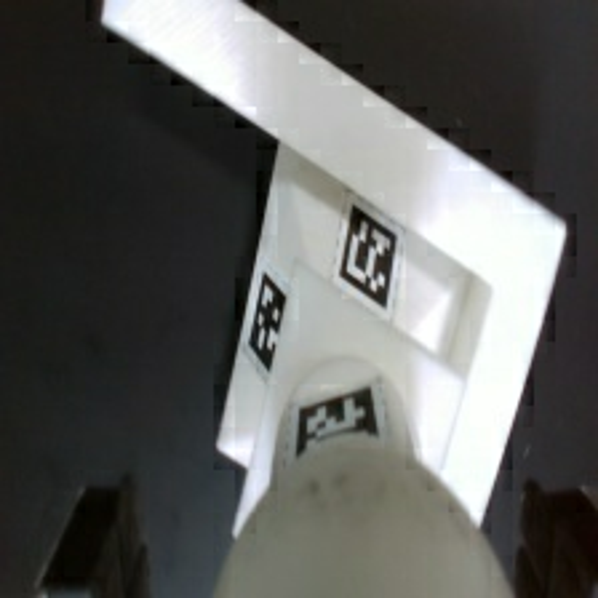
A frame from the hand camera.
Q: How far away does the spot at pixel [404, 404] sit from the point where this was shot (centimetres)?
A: approximately 12.7 centimetres
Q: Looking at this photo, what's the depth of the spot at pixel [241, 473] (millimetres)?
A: approximately 206 millimetres
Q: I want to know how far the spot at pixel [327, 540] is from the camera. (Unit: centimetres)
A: approximately 6.3 centimetres
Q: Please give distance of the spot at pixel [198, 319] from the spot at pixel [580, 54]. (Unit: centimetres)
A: approximately 17.6 centimetres
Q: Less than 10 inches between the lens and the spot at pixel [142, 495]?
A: yes
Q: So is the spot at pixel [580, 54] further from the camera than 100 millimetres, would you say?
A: yes
